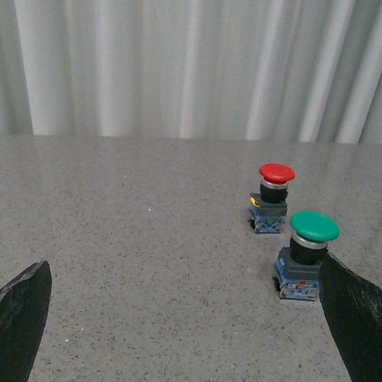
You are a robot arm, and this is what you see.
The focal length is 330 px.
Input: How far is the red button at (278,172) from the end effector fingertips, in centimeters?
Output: ~27.8 cm
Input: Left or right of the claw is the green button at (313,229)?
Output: right
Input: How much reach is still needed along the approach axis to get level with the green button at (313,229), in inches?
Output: ~5.1 in
